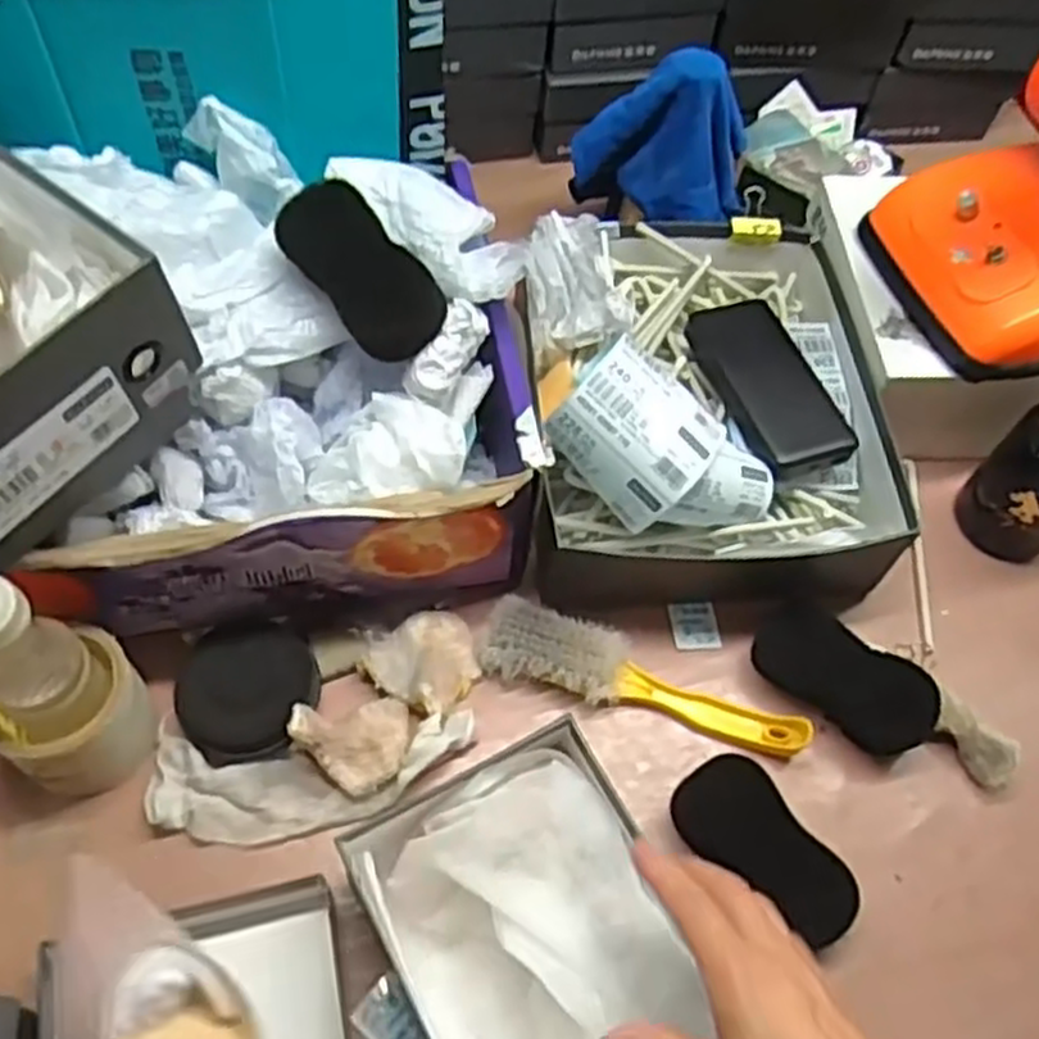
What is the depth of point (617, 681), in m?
0.651
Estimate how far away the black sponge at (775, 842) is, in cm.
61.6
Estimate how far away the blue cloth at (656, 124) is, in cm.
79.6
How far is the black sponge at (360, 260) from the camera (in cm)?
60.6
